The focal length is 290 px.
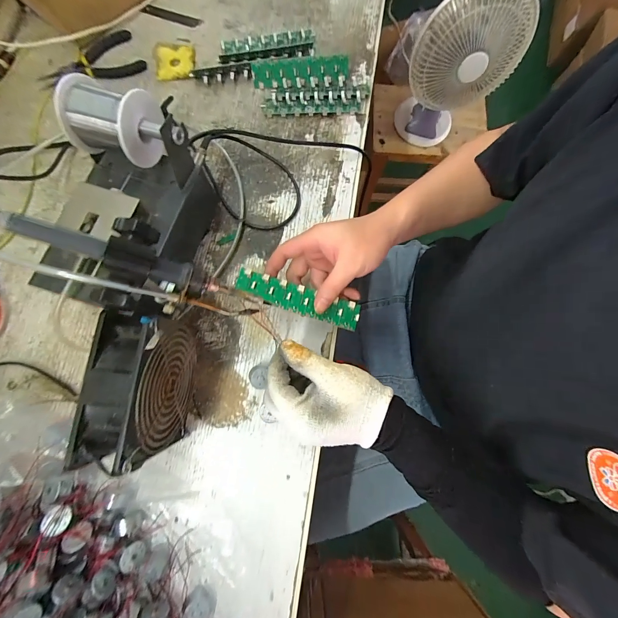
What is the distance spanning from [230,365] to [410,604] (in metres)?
0.548

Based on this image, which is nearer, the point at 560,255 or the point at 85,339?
the point at 560,255

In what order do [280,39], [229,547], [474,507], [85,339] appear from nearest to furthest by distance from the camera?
[474,507] → [229,547] → [85,339] → [280,39]

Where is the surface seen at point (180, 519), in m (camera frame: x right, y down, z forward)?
(-0.135, 0.221, 0.303)

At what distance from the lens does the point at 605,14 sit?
40.63 inches

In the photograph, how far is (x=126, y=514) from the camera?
0.293m

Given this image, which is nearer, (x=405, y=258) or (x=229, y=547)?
(x=229, y=547)

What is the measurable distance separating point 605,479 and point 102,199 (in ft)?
1.566

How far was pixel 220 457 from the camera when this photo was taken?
0.318m

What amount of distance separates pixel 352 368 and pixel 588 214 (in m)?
0.224

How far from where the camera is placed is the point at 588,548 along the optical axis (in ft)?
0.720

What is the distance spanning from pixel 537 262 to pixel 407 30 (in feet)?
3.467

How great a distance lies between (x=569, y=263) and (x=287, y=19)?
0.521m

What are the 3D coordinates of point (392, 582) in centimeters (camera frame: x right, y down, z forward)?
(15.8, 51.7, 54.6)

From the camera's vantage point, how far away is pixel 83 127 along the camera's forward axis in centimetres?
27.1

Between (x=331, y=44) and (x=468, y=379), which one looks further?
(x=331, y=44)

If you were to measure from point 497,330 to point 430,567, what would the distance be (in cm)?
57.4

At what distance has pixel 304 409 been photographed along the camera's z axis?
0.250 metres

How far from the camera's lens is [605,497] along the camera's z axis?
0.206m

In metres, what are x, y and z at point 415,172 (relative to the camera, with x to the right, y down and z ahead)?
(0.379, -0.484, 1.025)

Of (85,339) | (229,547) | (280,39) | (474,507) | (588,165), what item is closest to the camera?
(588,165)

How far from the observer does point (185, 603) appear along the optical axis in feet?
0.903

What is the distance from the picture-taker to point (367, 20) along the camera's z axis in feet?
1.445
